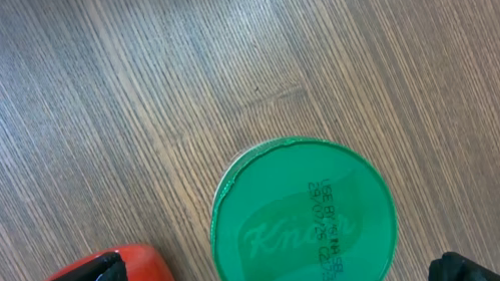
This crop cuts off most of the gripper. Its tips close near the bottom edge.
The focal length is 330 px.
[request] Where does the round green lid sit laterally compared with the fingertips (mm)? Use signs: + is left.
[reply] -9
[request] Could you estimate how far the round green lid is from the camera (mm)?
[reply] 113
